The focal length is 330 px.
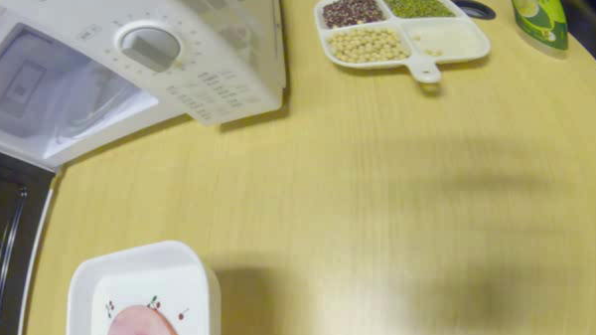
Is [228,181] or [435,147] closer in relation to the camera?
[435,147]

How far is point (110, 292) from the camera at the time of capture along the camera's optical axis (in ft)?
0.59

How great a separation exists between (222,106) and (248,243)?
0.427ft

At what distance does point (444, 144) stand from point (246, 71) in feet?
0.51

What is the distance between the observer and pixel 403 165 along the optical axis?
9.04 inches

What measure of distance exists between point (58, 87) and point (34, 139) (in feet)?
0.44

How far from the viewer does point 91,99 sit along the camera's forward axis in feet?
1.26

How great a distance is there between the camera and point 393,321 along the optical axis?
176 mm

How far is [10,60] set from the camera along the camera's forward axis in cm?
35.5

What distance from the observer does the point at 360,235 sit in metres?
0.21

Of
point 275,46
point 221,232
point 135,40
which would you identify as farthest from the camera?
point 275,46

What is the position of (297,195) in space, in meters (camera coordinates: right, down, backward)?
(0.000, 0.024, -0.247)

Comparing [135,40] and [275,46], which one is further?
[275,46]

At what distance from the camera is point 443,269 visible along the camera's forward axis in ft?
0.60

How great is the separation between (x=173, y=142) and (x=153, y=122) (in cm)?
3.4

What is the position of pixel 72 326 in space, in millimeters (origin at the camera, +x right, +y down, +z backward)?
(-160, 126, -159)

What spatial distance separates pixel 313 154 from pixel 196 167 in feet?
0.39

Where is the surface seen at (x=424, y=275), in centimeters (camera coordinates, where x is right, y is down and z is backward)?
(8.7, 7.1, -18.6)

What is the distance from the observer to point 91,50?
179 mm

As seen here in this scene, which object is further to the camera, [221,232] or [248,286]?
[221,232]

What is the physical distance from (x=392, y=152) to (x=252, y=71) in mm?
122

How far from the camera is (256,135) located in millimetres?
292

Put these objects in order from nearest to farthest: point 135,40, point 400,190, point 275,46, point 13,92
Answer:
point 135,40, point 400,190, point 275,46, point 13,92
